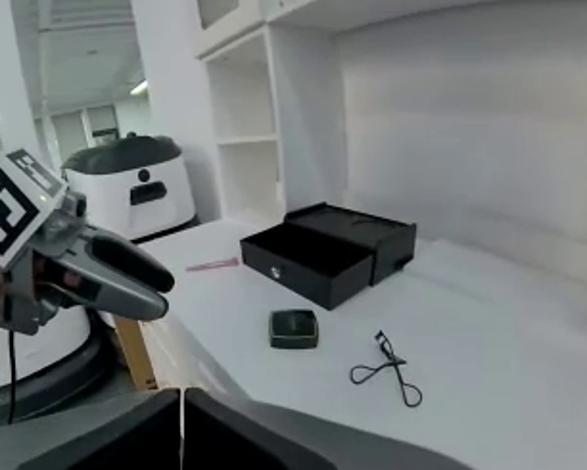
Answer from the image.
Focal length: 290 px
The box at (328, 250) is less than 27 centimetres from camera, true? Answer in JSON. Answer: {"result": false}
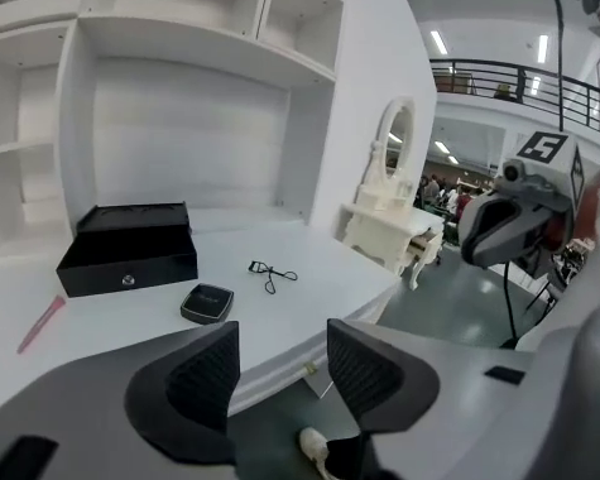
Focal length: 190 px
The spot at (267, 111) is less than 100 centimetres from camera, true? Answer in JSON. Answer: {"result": true}
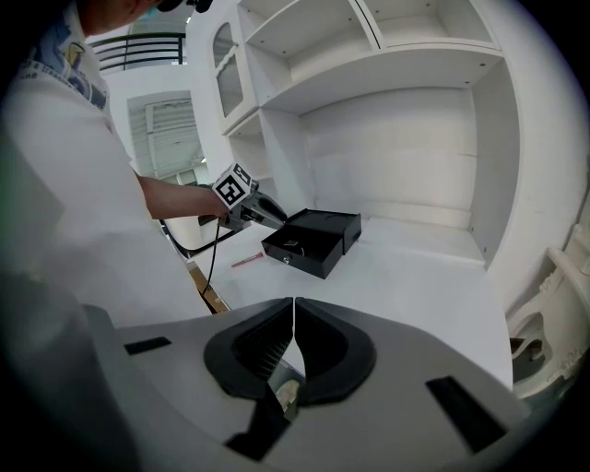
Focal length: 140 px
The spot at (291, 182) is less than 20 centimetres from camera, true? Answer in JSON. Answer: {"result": false}
